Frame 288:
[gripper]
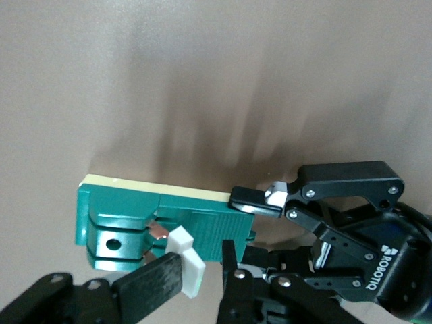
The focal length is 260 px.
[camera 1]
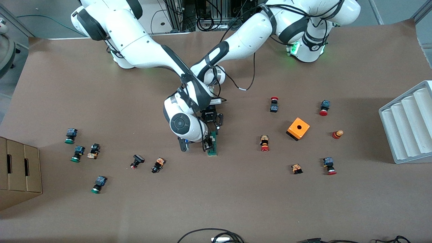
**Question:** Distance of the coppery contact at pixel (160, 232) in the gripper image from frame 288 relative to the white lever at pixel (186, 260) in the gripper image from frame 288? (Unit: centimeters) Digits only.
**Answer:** 2.9

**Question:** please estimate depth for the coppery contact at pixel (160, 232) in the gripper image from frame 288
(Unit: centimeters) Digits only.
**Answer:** 16.4

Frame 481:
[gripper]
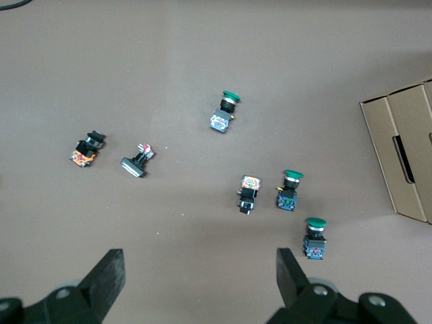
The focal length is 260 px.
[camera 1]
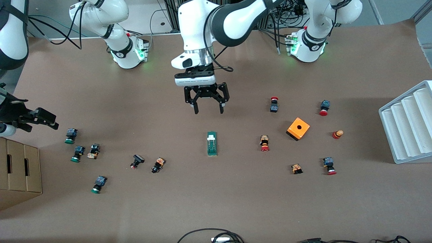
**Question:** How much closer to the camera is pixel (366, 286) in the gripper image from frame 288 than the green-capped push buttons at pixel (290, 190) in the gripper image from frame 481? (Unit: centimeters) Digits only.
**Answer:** 34.5

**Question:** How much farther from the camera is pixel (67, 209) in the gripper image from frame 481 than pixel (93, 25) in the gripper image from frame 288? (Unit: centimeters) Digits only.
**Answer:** 41.0

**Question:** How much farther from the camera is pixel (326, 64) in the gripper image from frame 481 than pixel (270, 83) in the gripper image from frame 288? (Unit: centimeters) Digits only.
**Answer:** 35.2

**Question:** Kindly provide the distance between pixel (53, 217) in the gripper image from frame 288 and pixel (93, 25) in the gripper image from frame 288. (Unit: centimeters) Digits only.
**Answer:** 13.7

